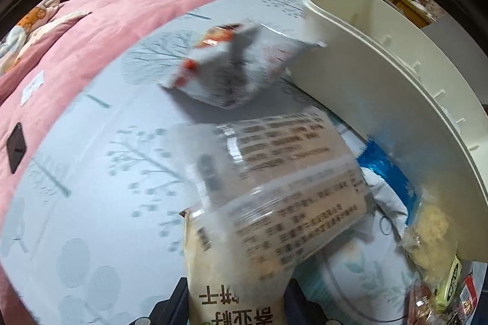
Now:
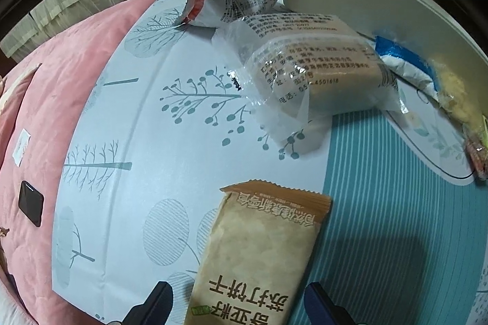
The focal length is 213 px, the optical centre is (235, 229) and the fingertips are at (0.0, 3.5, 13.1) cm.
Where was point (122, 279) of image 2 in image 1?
[39, 278]
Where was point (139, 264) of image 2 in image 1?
[51, 276]
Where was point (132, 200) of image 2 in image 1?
[60, 224]
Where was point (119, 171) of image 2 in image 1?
[60, 194]
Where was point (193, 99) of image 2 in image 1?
[132, 156]
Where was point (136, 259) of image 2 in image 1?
[50, 270]
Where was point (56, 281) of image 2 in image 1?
[0, 247]
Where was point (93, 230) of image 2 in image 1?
[32, 229]
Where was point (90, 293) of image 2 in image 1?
[18, 273]
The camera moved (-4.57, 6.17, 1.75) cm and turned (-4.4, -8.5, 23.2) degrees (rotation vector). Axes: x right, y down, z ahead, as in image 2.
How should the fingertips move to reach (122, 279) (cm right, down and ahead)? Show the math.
Same point in image 1: (39, 278)
Lens distortion: too large to triangulate
Depth by eye ≈ 14.5 cm
Right of the camera ≈ -8.7 cm
Down from the camera ≈ 3.8 cm
From the fingertips = (right, down, depth) − fingertips = (-8.7, 3.8, 14.5) − (0.0, 3.5, 13.1) = (-8.7, 0.3, 1.4) cm
If I closed now, would that point be between the fingertips? no
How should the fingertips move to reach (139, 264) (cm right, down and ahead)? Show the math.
Same point in image 1: (51, 276)
Lens distortion: too large to triangulate
Depth by eye ≈ 14.3 cm
Right of the camera ≈ -7.0 cm
Down from the camera ≈ 2.6 cm
From the fingertips = (right, down, depth) − fingertips = (-7.0, 2.6, 14.3) − (0.0, 3.5, 13.1) = (-7.0, -0.9, 1.2) cm
If I closed now, would that point be between the fingertips? no
